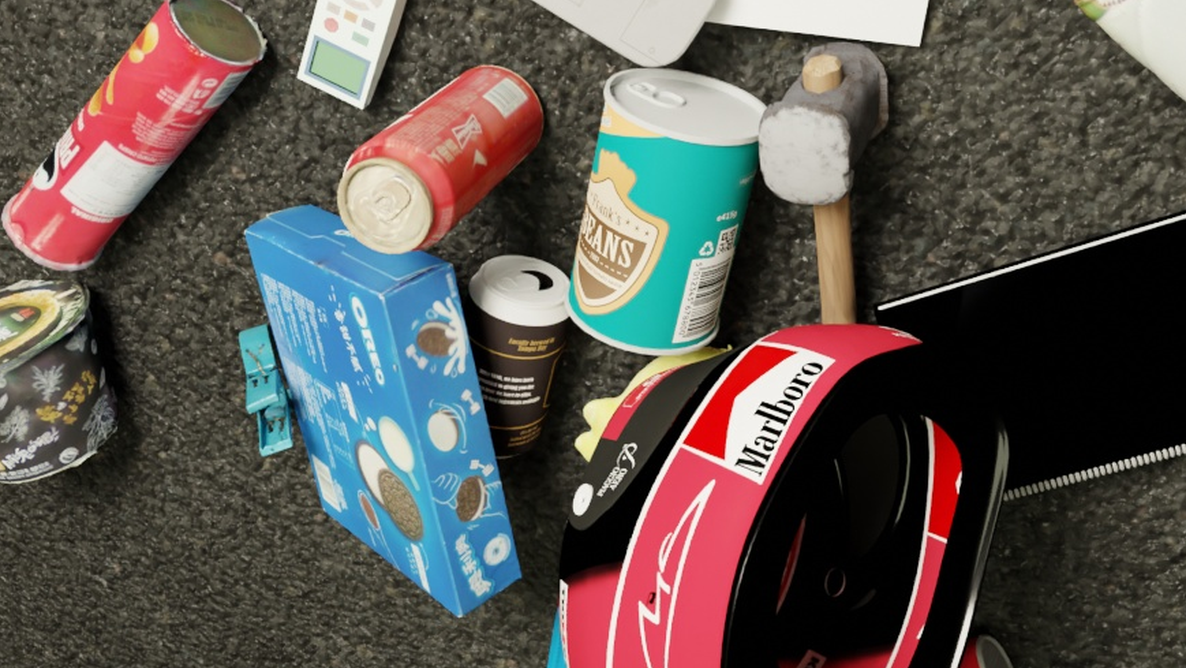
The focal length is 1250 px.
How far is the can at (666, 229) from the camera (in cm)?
75.9
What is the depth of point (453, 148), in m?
0.710
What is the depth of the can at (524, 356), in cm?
85.0
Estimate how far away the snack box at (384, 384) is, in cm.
84.3
